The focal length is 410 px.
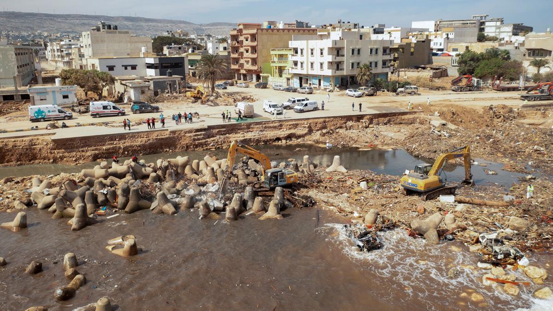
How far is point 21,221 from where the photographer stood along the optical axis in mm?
18500

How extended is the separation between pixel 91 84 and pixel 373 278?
41.5m

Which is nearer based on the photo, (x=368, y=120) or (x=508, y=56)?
(x=368, y=120)

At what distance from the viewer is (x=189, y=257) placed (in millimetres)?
15656

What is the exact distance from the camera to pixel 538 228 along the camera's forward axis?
16875 mm

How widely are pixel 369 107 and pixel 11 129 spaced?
3195 cm

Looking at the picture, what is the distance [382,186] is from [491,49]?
186ft

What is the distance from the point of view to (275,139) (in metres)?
34.8

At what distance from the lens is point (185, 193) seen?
848 inches

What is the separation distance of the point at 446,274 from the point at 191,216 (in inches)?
448

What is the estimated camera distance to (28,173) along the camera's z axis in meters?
26.9

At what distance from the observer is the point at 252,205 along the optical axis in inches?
791

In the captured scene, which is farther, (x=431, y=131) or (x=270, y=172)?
(x=431, y=131)

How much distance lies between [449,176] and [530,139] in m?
9.83

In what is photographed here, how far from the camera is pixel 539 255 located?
49.8ft

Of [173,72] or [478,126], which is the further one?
[173,72]

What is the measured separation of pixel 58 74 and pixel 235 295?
70.6 meters

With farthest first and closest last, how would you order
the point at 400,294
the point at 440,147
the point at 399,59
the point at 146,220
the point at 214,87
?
1. the point at 399,59
2. the point at 214,87
3. the point at 440,147
4. the point at 146,220
5. the point at 400,294

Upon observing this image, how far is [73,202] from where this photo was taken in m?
20.2

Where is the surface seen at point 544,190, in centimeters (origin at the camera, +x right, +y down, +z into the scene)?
(1405, 181, 2142)

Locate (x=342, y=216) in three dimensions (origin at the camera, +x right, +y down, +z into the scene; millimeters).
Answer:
(3091, 2863, 19234)

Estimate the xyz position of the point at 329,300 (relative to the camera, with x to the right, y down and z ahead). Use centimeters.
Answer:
(168, 458, 1293)

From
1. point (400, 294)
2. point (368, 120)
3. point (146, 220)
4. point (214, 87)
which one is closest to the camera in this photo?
point (400, 294)
